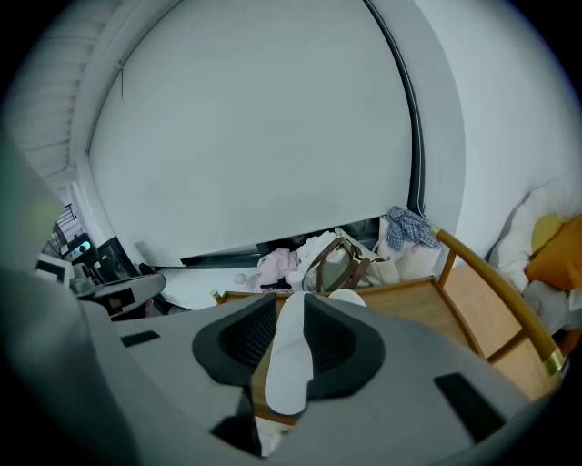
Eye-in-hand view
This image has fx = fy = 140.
the depth at pixel (205,275)? Spell it out.
One hundred four centimetres.
I'd like the distance from the camera to pixel (360,162). Spell it out.
Fifty-three centimetres.
Estimate the camera's range to pixel (370,258). Spell it out.
Forty-five centimetres.
Pixel (164,217) is how far from the camera? Spell it out.
Seventy-four centimetres.
What's the camera depth reading for pixel (316,239)? Spell it out.
Sixty-six centimetres.
